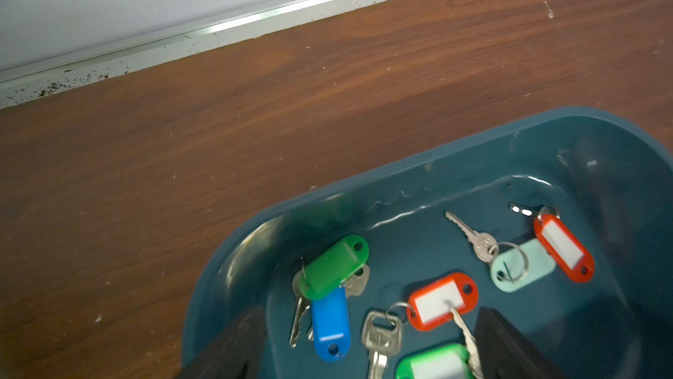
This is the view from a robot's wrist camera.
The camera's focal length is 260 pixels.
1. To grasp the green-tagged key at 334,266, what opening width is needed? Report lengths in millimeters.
Maybe 20 mm.
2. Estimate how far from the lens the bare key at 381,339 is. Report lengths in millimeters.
Looks like 160 mm.
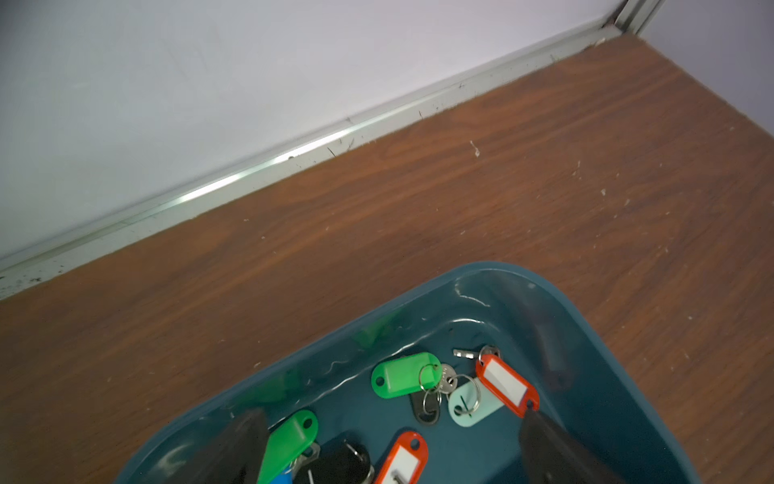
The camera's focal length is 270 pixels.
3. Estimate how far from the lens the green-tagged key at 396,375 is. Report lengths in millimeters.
Looks like 185 mm.
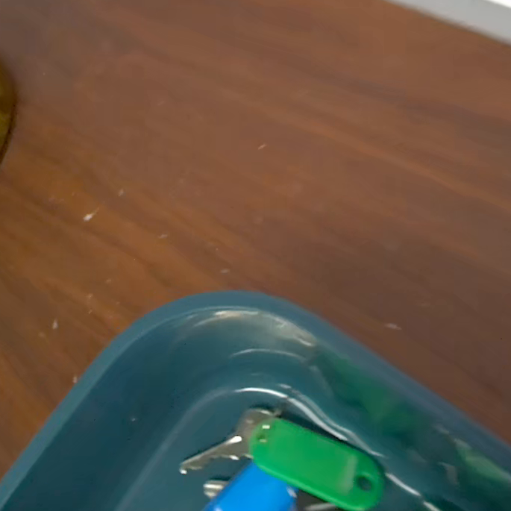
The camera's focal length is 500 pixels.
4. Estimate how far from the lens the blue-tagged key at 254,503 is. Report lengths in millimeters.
Looks like 188 mm.
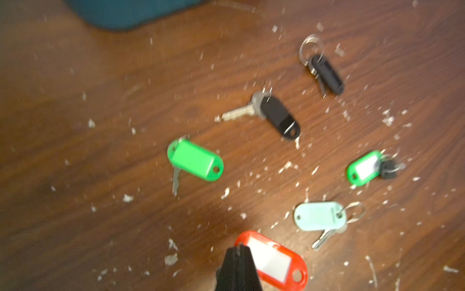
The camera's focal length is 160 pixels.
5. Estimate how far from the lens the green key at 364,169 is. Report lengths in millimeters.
Looks like 169 mm.
